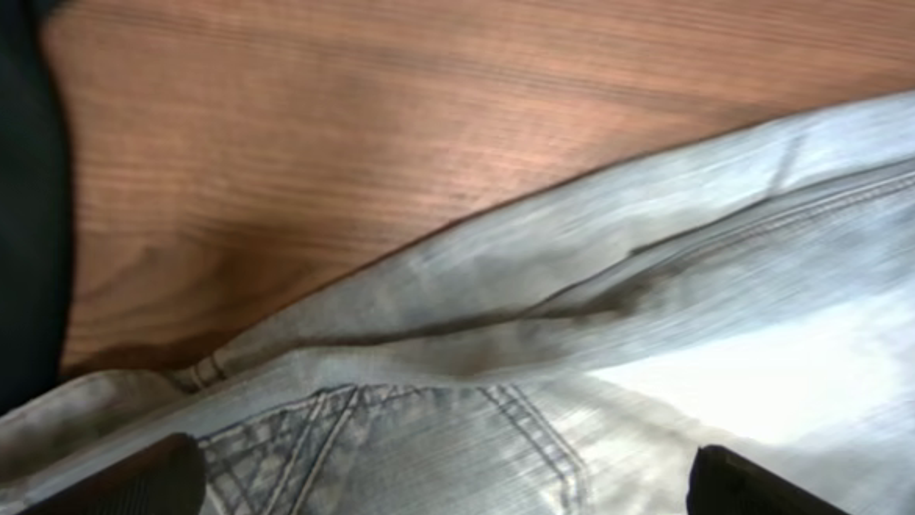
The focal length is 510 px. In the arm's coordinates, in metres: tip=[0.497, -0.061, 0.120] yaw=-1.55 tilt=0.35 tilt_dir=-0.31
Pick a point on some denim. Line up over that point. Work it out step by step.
Denim: pixel (460, 414)
Going straight down, the gripper lands at: (414, 324)
Error right in the image ~ 0.020 m
Error up in the image ~ -0.038 m
Image right, in the arm's axes = (cos(yaw), sin(yaw)) = (cos(-1.55), sin(-1.55)) = (0.021, -1.000)
Image up, in the arm's axes = (-sin(yaw), cos(yaw)) = (1.000, 0.021)
Move = error right * image right + error up * image up = 0.020 * (0.021, -1.000) + (-0.038) * (1.000, 0.021) = (-0.038, -0.021) m
Goal = tip + move = (0.497, -0.061) + (-0.038, -0.021) = (0.459, -0.082) m
Distance to move = sqrt((-0.038)**2 + (-0.021)**2) = 0.043 m
Lined up to begin with (within 0.02 m)? 0.043 >= 0.02, so no
